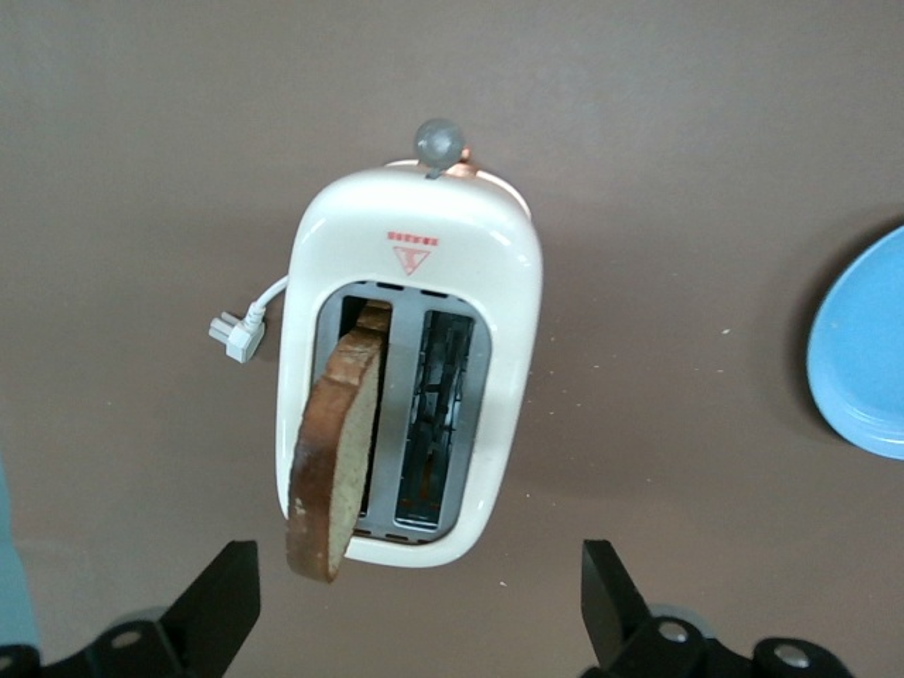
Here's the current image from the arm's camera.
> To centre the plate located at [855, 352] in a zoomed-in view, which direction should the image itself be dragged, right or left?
left
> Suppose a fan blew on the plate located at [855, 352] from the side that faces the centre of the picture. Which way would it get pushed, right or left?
right
